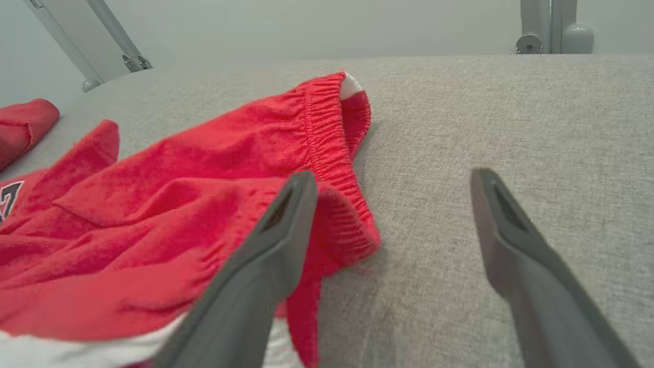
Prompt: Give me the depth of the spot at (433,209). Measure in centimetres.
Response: 17.2

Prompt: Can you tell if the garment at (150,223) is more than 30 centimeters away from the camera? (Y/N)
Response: N

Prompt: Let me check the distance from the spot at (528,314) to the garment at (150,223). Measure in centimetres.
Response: 16.1

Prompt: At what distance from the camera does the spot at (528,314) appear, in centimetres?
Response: 7.0

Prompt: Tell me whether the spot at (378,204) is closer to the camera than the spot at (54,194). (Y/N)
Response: Y

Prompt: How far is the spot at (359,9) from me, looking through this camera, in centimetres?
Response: 62.1

